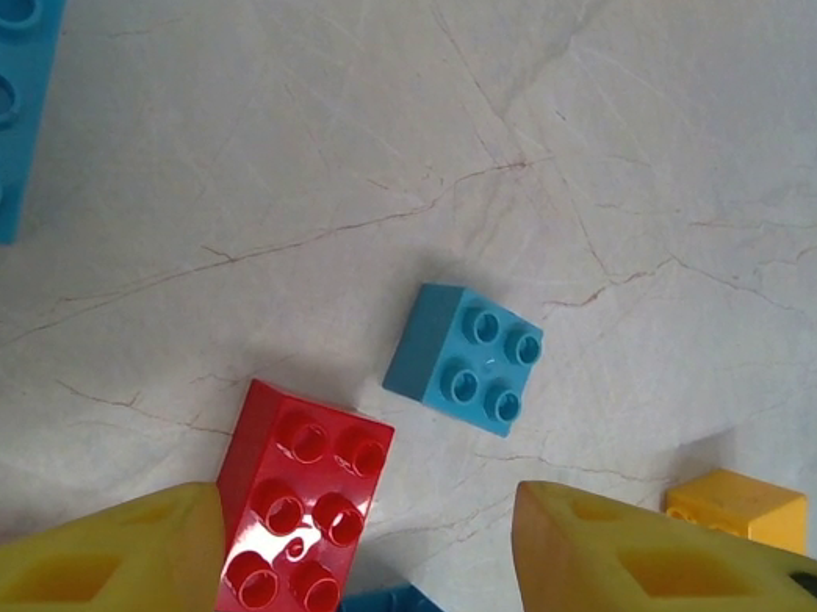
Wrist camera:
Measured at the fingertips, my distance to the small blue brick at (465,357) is 72 mm.
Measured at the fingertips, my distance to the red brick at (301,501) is 44 mm.
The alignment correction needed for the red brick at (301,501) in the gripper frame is 14 mm to the left and 28 mm down.
